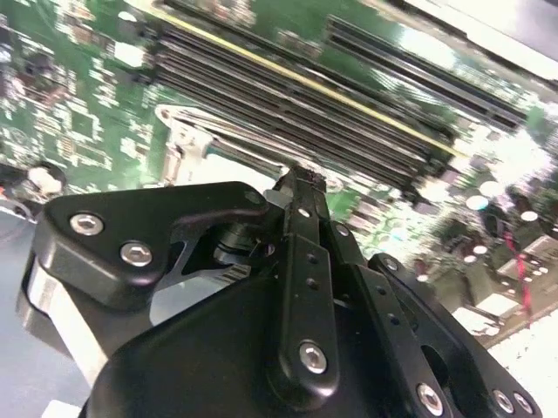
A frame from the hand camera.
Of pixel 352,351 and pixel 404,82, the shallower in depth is pixel 352,351.
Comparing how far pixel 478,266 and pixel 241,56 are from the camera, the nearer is pixel 241,56.
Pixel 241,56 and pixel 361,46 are 0.052m apart.
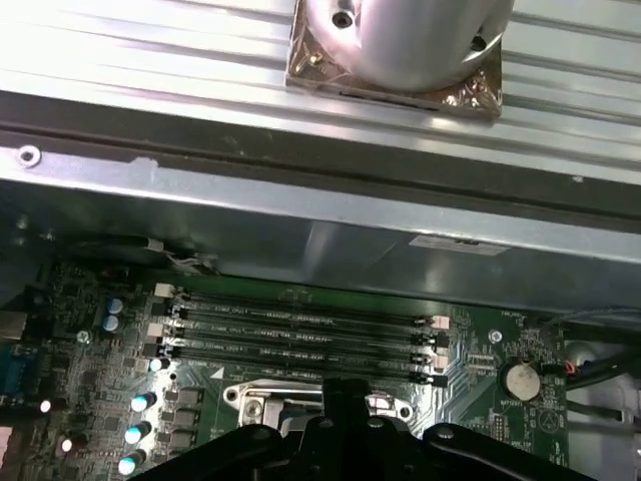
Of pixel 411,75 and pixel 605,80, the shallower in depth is pixel 411,75.
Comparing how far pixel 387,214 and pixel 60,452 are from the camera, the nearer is pixel 387,214.
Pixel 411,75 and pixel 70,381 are 0.276m apart.
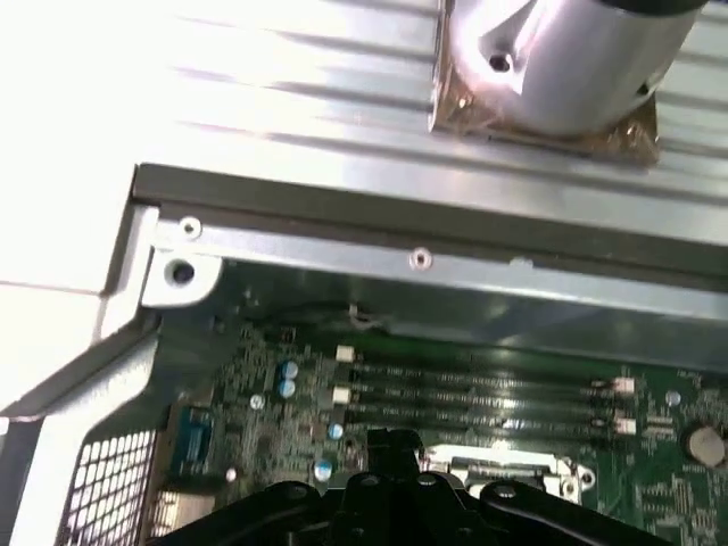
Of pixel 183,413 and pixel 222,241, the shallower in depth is pixel 222,241.
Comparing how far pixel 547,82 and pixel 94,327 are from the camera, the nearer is pixel 94,327.
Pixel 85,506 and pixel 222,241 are 0.102m apart.
